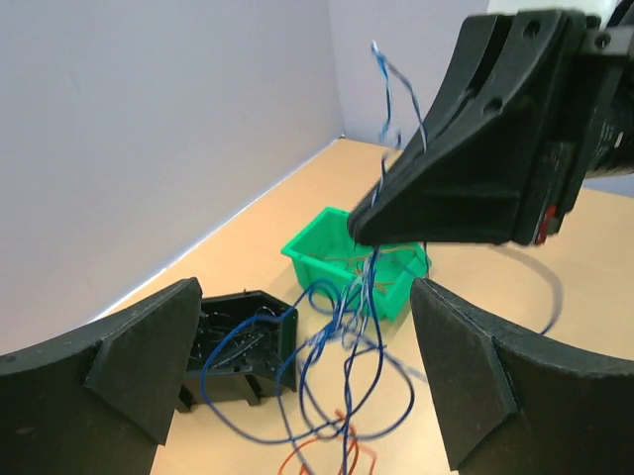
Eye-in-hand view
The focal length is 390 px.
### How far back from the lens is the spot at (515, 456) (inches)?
Depth: 3.0 in.

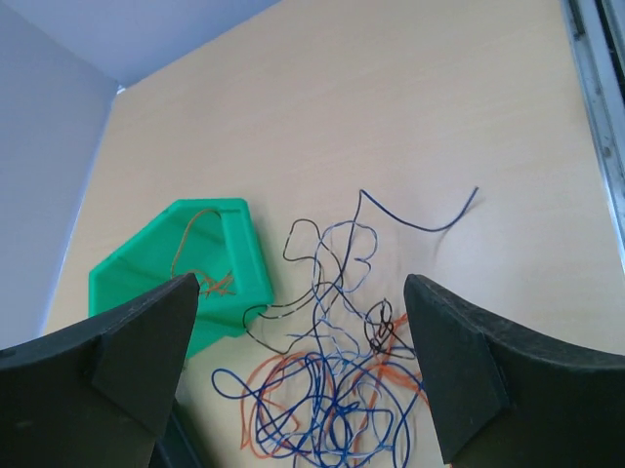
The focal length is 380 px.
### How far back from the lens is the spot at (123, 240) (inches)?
Depth: 21.2 in.

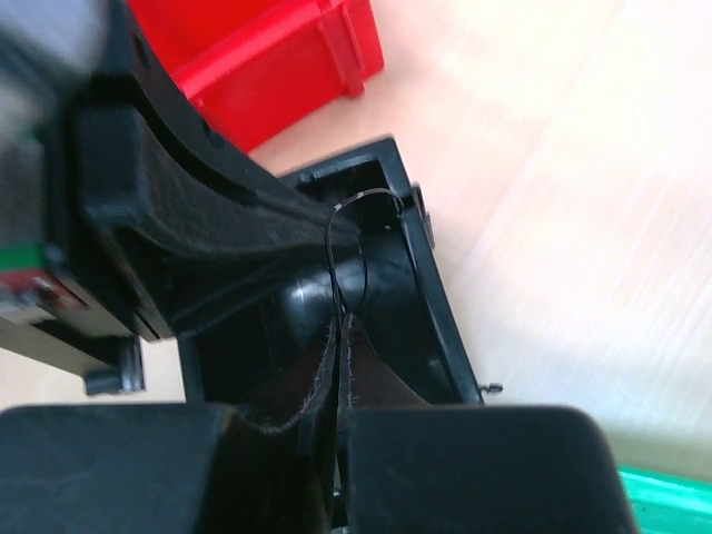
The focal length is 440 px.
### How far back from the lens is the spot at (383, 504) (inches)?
Depth: 1.2 in.

